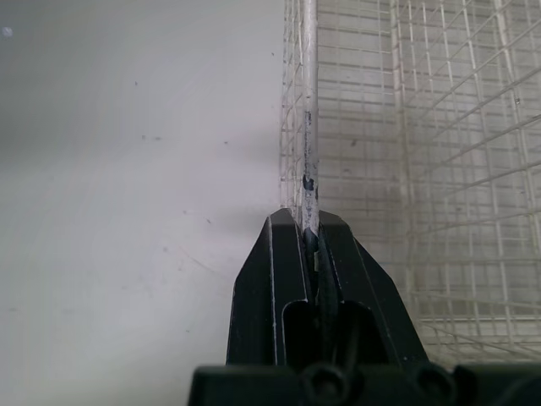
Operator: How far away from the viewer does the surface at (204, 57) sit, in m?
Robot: 0.193
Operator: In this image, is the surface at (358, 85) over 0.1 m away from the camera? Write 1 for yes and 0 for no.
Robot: 1
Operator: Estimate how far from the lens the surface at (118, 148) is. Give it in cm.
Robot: 17.9
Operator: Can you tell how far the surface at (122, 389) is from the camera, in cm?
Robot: 15.8
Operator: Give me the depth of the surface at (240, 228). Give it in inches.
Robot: 7.0
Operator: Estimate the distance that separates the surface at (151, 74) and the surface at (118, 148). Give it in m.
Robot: 0.047
